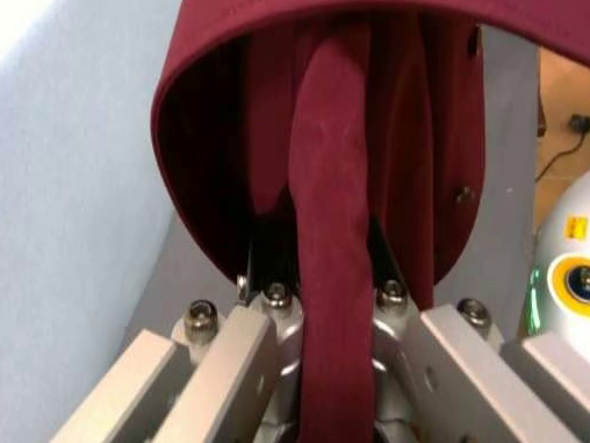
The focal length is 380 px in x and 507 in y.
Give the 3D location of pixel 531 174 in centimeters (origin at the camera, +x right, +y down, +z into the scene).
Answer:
(36.1, -5.4, 59.6)

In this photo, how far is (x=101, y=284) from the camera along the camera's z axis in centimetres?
59.8

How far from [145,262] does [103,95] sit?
0.23 meters

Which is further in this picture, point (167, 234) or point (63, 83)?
point (167, 234)

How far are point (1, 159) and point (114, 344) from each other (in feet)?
0.93

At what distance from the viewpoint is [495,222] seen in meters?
0.57

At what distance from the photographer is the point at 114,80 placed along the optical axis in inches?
23.69

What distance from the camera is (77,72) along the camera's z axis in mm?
544

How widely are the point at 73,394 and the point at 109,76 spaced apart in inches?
15.04

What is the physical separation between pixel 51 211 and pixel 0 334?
0.447ft

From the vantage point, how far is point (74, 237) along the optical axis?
55.0 centimetres

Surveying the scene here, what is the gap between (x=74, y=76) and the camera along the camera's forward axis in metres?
0.54

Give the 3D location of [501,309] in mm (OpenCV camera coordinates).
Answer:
(262, 84, 497)

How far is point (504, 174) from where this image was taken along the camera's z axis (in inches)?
23.99

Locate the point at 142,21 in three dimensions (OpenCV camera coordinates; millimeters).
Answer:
(-274, -268, 648)

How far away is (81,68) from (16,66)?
92 millimetres

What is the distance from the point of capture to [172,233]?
2.382ft

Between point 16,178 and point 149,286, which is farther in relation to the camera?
point 149,286

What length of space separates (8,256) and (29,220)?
0.143ft

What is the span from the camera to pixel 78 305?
562 mm
